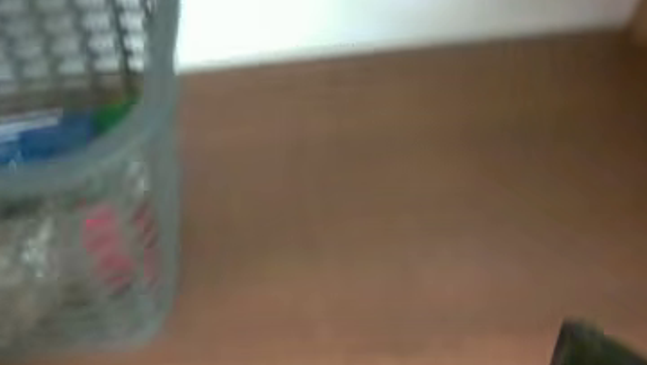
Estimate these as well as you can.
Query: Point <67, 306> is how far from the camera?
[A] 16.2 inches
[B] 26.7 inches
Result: [A]
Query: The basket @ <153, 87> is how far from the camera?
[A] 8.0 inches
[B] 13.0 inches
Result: [B]
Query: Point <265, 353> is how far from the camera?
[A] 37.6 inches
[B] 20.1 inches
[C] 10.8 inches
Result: [B]
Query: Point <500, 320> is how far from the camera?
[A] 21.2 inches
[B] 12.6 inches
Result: [A]
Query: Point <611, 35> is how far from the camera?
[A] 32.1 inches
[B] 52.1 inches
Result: [A]
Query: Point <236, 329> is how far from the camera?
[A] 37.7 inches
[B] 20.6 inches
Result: [B]
